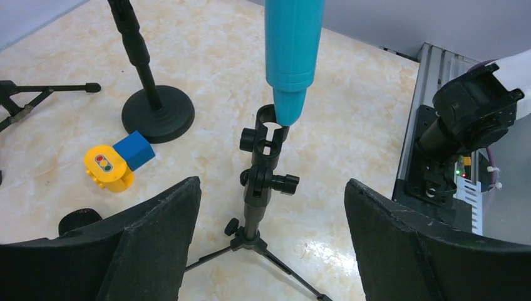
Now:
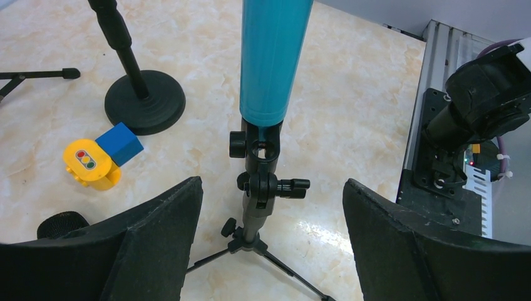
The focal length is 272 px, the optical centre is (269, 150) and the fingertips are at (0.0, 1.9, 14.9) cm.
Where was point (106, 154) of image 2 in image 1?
[122, 159]
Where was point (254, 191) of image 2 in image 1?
[251, 179]
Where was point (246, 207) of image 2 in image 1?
[246, 197]
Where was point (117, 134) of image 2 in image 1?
[132, 141]
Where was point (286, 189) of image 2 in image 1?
[279, 183]
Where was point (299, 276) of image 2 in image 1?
[297, 274]
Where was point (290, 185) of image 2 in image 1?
[283, 180]
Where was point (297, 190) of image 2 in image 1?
[288, 184]
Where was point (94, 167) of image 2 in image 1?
[111, 170]
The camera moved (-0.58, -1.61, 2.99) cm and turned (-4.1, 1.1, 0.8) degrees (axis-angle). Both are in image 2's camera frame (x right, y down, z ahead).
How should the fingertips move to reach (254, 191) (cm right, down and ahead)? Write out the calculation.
Match in image 1: (251, 179)
Lens distortion: small
Corrected for the turn = (251, 179) rotated by (4.1, -1.1, -0.8) degrees = (246, 160)
Shift in y = 160 - 191 = -31 px
Pixels from centre = 160 - 150 = 10 px
Depth = (focal length · move down - pixels from centre · move ahead) / shift = (272 · (-1.61) - 10 · 2.99) / (-31) = (-437.92 - 29.9) / (-31) = -467.82 / (-31) = 15.1 cm
Right of the camera = (x - centre x) · depth / focal length = (254 - 269) · 15.1 / 272 = -0.8 cm
Down from the camera = (y - centre y) · depth / focal length = (191 - 150) · 15.1 / 272 = 2.3 cm
Offset = (right, down, depth) - fingertips = (-0.8, 2.3, 15.1) - (0.0, 1.9, 14.9) = (-0.8, 0.4, 0.2) cm
Between the fingers? yes
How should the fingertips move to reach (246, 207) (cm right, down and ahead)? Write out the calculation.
Match in image 1: (246, 197)
Lens distortion: small
Corrected for the turn = (246, 197) rotated by (4.1, -1.1, -0.8) degrees = (241, 178)
Shift in y = 178 - 207 = -29 px
Pixels from centre = 178 - 150 = 28 px
Depth = (focal length · move down - pixels from centre · move ahead) / shift = (272 · (-1.61) - 28 · 2.99) / (-29) = (-437.92 - 83.72) / (-29) = -521.64 / (-29) = 18.0 cm
Right of the camera = (x - centre x) · depth / focal length = (246 - 269) · 18.0 / 272 = -1.5 cm
Down from the camera = (y - centre y) · depth / focal length = (207 - 150) · 18.0 / 272 = 3.8 cm
Offset = (right, down, depth) - fingertips = (-1.5, 3.8, 18.0) - (0.0, 1.9, 14.9) = (-1.5, 1.9, 3.1) cm
Between the fingers? no
